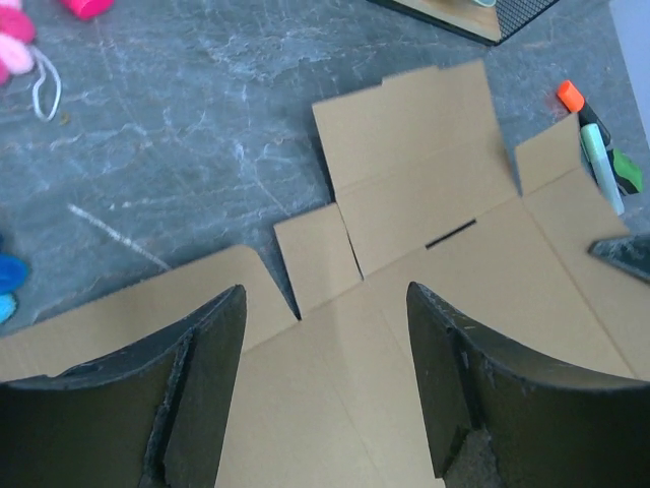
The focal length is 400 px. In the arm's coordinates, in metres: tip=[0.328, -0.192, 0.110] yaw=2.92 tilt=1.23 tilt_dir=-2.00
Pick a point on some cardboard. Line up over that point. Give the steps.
Cardboard: at (326, 414)
Spot straight below the gripper: (243, 319)
Gap right in the picture: about 0.057 m
Gap up in the picture: about -0.055 m
Picture right, in the arm's axes = (cos(yaw), sin(yaw)) = (cos(2.92), sin(2.92)) = (-0.976, 0.220)
Picture up, in the arm's axes = (-sin(yaw), cos(yaw)) = (-0.220, -0.976)
Move = gap right * picture right + gap up * picture up = 0.057 * (-0.976, 0.220) + (-0.055) * (-0.220, -0.976) = (-0.044, 0.066) m
New position = tip + move = (0.328, -0.192) + (-0.044, 0.066) = (0.284, -0.126) m
Length of the move = sqrt((-0.044)^2 + 0.066^2) = 0.079 m
Already lined up (within 0.02 m)? 0.079 >= 0.02, so no
